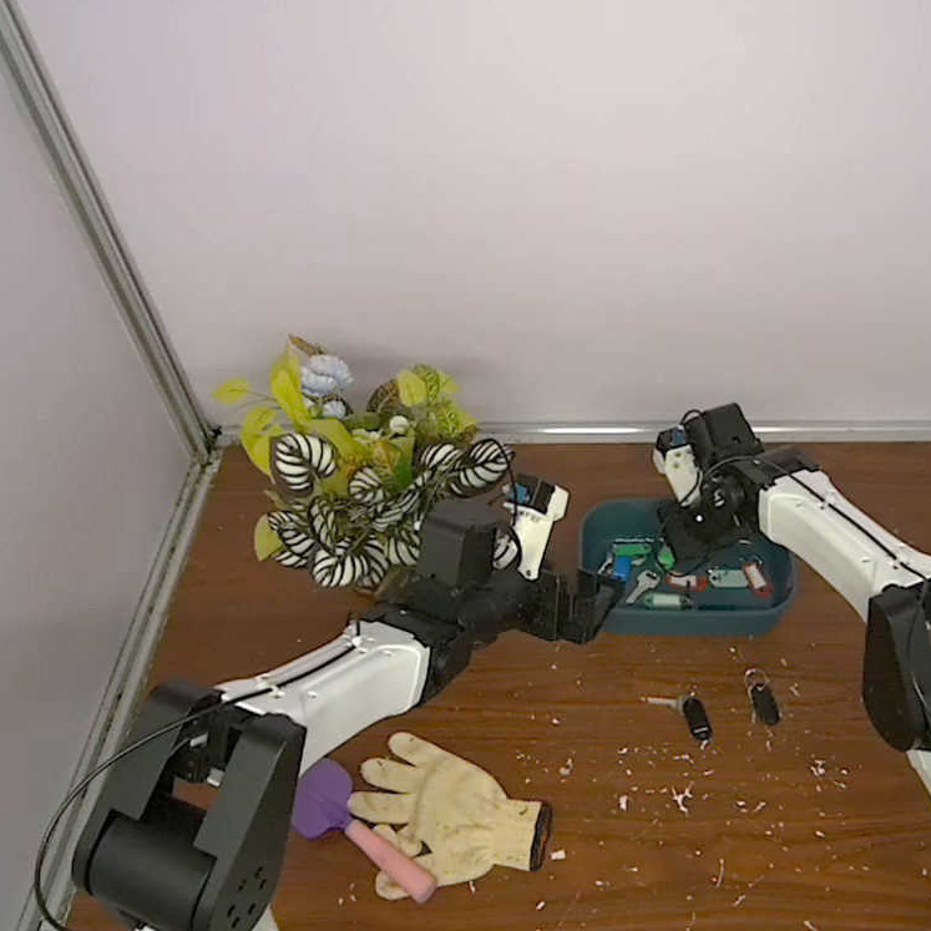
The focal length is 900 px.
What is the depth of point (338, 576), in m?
0.842
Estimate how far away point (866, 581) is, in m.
0.697
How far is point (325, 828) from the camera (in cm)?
87.5
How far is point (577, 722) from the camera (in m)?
0.973
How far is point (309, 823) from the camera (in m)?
0.890
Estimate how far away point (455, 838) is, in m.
0.882
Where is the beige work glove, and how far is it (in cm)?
(424, 803), 90.0 cm
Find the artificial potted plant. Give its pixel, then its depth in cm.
(365, 486), 87.4 cm
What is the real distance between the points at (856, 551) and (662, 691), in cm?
34.0
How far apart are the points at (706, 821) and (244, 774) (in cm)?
54.6
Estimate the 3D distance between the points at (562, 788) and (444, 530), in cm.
34.4
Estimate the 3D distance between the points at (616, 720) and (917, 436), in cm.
63.3
